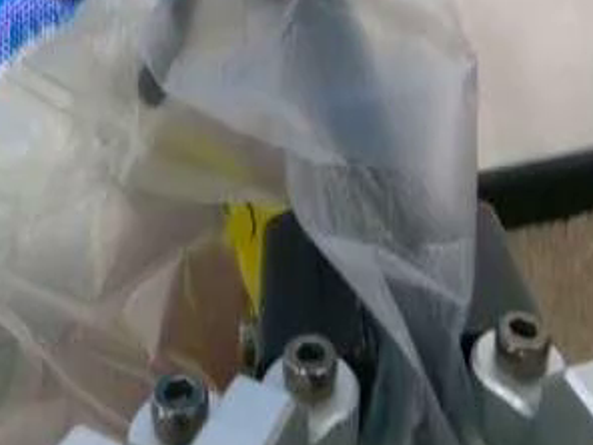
- the point at [495, 53] camera depth (cm): 46.0
- the point at [571, 269] depth (from camera) (cm): 50.7
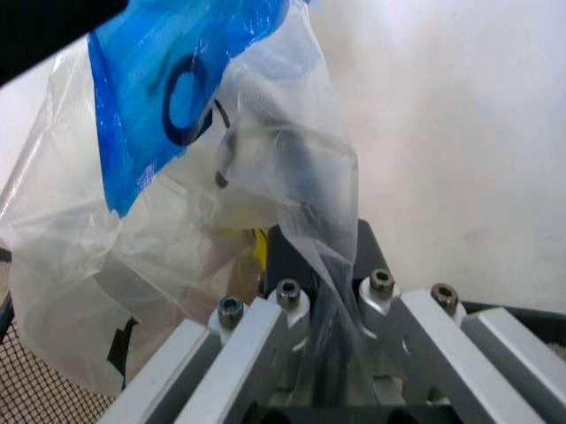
- the point at [480, 125] camera depth (cm): 36.9
- the point at [390, 201] depth (from camera) (cm): 43.9
